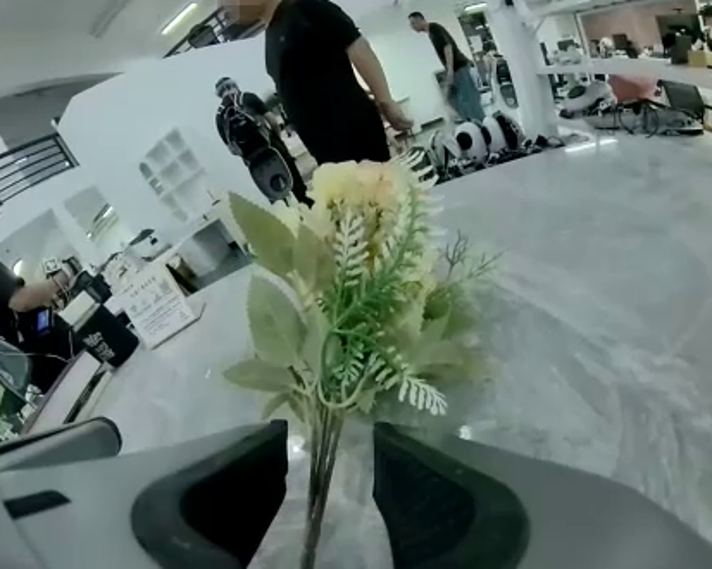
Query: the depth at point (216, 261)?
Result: Roughly 3.47 m.
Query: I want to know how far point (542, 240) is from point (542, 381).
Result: The distance is about 0.14 m.
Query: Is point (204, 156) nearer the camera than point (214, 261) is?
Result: Yes
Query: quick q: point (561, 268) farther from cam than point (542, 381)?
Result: Yes
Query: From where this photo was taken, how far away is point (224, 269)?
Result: About 3.20 m from the camera.
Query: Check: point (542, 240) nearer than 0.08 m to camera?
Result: No
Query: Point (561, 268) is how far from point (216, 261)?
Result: 3.97 m or so.
